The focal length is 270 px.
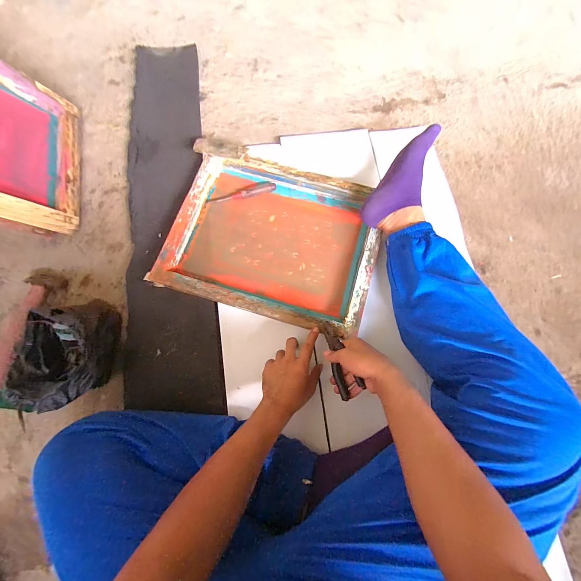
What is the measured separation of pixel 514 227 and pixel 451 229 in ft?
0.501

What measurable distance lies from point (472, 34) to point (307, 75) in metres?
0.488

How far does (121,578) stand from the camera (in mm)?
271

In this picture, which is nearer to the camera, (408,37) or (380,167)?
(380,167)

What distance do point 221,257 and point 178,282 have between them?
110 millimetres

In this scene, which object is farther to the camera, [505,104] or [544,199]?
[505,104]

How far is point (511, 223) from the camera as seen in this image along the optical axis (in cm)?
65.3

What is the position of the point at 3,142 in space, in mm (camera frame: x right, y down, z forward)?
(-627, -324, 594)

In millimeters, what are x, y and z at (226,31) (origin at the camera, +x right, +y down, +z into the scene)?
(-187, -756, 795)

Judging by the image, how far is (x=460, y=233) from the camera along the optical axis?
2.106 ft

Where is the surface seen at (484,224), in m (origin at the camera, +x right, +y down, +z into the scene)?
(0.466, -0.158, 0.654)

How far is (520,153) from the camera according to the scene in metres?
0.694

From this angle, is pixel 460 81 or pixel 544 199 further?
pixel 460 81

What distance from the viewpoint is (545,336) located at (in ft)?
1.939

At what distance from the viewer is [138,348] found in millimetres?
595

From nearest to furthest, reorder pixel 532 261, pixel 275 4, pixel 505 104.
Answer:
1. pixel 532 261
2. pixel 505 104
3. pixel 275 4

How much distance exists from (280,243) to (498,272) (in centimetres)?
50.9

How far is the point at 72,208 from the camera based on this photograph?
65.1 cm

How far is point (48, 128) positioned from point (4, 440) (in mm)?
717

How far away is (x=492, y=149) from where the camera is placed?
0.705 m

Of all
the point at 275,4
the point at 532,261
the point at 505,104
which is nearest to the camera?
the point at 532,261

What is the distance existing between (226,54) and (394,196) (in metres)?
0.671

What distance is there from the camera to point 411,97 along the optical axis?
0.749 metres
